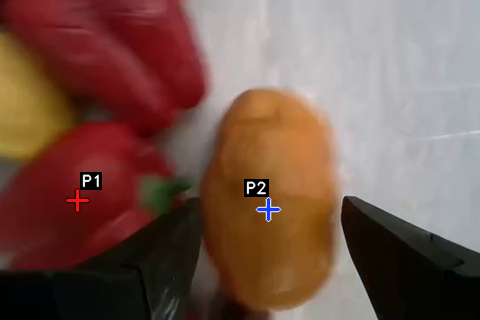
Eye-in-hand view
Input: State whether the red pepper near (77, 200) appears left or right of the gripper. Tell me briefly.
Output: Left, I think.
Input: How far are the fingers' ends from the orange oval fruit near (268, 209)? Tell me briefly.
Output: About 0.002 metres from the orange oval fruit near (268, 209).
